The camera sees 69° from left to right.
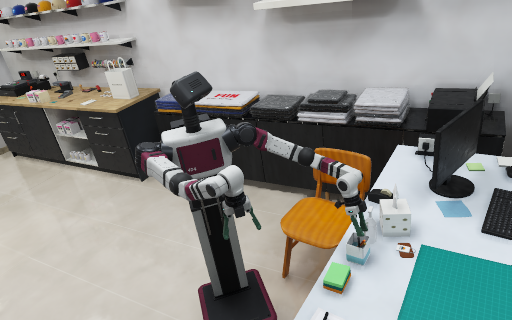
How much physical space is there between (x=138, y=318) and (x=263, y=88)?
2178mm

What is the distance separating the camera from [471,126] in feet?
5.930

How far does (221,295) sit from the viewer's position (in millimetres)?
2131

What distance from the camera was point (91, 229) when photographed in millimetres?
3384

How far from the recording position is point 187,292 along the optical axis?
2.534m

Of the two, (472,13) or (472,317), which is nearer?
(472,317)

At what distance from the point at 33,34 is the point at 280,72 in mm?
3515

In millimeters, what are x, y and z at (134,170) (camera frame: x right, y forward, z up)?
(-1313, 3990, -113)

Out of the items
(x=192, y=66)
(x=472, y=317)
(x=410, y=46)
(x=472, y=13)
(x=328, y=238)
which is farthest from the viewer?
(x=192, y=66)

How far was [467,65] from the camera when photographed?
8.458 feet

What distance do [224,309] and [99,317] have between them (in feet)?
3.193

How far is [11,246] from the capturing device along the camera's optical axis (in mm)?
3330

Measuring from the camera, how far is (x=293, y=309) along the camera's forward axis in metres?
2.283

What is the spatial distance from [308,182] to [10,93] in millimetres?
4119

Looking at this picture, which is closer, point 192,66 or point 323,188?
point 323,188

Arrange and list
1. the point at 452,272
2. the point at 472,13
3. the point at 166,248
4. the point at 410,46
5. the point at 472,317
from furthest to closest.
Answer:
the point at 166,248, the point at 410,46, the point at 472,13, the point at 452,272, the point at 472,317

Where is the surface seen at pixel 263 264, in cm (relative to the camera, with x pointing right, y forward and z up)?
(5.4, 266.5, -75.4)

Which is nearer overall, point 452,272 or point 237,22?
point 452,272

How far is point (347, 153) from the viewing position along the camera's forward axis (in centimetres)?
239.2

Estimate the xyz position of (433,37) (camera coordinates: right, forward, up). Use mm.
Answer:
(1249, 2597, 862)

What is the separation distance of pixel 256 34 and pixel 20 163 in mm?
3875

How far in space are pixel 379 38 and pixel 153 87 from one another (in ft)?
8.233

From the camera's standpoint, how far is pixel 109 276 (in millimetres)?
2791
